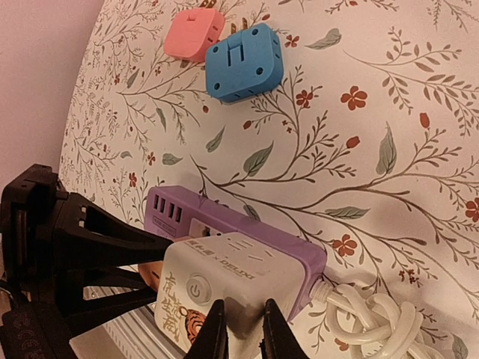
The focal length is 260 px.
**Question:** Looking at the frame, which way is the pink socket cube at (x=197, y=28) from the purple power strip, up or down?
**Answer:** Up

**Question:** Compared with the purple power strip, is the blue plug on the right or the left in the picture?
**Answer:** Right

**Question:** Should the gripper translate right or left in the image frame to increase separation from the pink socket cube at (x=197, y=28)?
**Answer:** Right

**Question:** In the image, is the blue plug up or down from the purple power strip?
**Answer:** Up

